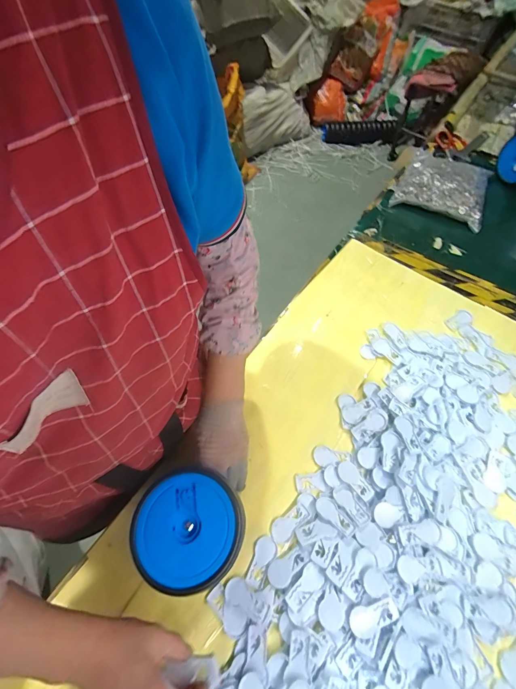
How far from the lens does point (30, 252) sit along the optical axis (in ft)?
0.522

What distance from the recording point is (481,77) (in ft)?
4.231

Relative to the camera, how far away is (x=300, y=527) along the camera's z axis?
0.469 metres

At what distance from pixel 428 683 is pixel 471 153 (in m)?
1.306

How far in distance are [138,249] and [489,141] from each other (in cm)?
142.6

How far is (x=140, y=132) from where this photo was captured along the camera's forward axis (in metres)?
0.184

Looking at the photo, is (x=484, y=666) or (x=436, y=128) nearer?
(x=484, y=666)

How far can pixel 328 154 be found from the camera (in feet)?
7.276

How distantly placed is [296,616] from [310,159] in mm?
2421

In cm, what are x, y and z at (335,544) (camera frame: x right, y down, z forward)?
(11.2, 28.9, 45.1)

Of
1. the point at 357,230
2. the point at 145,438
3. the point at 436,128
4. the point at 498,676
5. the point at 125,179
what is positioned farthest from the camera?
the point at 436,128

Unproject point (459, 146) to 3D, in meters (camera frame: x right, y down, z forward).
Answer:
(0.664, -0.653, 1.029)

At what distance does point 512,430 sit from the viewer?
0.541m

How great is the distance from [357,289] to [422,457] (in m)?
0.386

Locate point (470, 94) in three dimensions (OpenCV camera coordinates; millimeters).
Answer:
(886, -1040, 1298)

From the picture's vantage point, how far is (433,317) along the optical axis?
67.3 cm

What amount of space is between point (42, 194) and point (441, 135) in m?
1.345

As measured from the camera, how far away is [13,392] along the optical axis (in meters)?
0.188

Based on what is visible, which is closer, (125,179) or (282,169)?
(125,179)

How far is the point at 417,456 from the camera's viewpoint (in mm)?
497

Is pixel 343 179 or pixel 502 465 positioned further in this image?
pixel 343 179

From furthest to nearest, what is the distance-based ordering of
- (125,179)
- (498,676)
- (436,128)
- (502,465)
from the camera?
(436,128), (502,465), (498,676), (125,179)

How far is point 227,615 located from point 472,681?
311 millimetres
